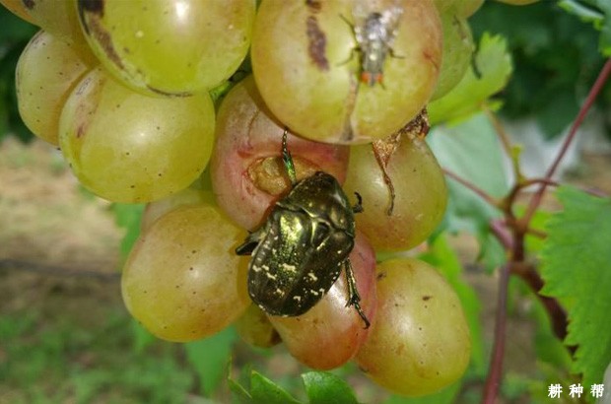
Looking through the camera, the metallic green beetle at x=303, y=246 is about 16.5 centimetres away.
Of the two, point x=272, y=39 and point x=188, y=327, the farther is point x=188, y=327.
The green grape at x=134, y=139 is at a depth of 16.8 centimetres.
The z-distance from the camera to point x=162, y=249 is 18.1 centimetres.
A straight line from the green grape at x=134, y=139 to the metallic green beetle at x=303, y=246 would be 2.8 centimetres long.
